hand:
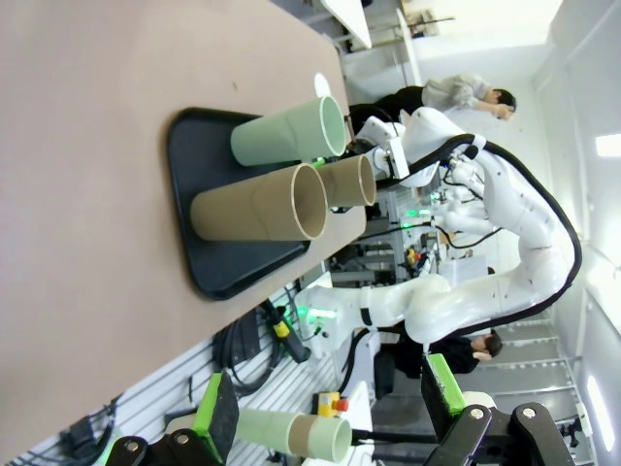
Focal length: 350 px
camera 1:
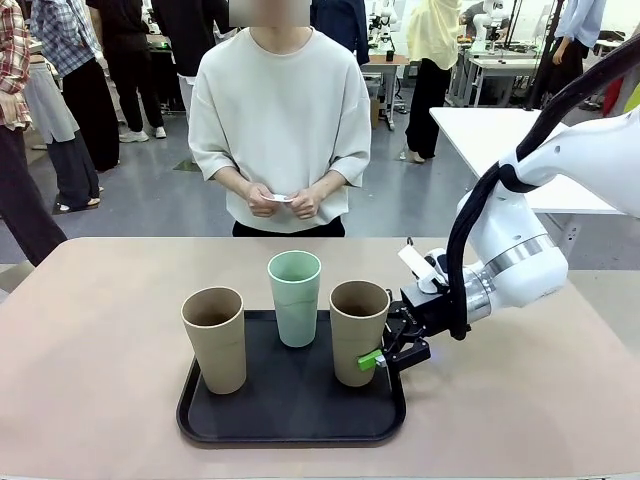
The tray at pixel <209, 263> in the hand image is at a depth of 0.46 m.
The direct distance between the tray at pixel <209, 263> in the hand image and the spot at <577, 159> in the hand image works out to 4.19 m.
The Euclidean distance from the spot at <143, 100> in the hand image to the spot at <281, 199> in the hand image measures 0.21 m.
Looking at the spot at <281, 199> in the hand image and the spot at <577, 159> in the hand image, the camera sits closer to the spot at <281, 199> in the hand image.
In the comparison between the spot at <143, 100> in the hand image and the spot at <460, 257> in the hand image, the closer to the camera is the spot at <143, 100> in the hand image.
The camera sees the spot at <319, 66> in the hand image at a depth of 0.86 m.
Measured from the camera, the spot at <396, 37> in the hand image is 3.55 m away.
